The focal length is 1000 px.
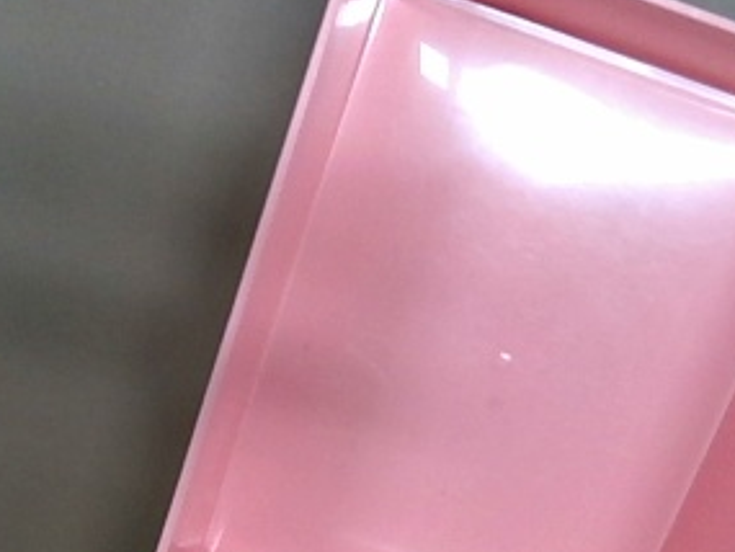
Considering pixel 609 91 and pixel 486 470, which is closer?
pixel 609 91

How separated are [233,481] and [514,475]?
0.140 metres

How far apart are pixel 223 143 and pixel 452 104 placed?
106 mm

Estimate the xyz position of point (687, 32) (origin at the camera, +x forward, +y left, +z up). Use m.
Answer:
(0.380, -0.117, 0.088)

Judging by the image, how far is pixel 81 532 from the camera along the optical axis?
50.2cm

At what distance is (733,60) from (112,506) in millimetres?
352

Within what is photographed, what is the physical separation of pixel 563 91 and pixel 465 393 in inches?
5.73

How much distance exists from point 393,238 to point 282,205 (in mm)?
95

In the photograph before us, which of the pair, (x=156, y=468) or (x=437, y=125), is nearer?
(x=437, y=125)

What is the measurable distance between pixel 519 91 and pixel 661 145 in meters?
0.068

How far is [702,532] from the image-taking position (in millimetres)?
453

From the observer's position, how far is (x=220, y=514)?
1.630 ft

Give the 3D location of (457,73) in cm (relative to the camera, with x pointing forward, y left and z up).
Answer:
(45.7, -4.0, 8.9)

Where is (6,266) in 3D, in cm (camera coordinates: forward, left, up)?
(48.1, 17.5, 0.4)

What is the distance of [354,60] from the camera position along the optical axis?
445 mm

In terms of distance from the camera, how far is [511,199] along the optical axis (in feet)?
1.526

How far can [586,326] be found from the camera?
473 mm

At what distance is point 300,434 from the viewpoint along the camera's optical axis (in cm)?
48.9

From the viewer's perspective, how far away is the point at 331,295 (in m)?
0.477

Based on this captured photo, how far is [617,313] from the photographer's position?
471 mm
